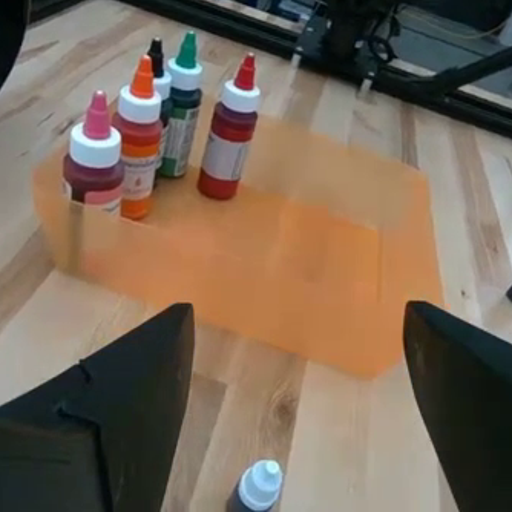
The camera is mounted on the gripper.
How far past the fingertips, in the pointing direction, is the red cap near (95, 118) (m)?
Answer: 0.175m ahead.
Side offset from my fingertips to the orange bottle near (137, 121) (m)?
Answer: 0.089m to the left.
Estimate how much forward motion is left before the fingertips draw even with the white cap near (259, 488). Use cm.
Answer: Still 6.8cm.
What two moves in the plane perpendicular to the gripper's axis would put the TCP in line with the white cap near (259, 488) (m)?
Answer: The gripper should go 0.009m to the left and 0.118m down.
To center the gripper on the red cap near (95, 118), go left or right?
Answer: That's left.
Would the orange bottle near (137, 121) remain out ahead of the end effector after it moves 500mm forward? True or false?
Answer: False
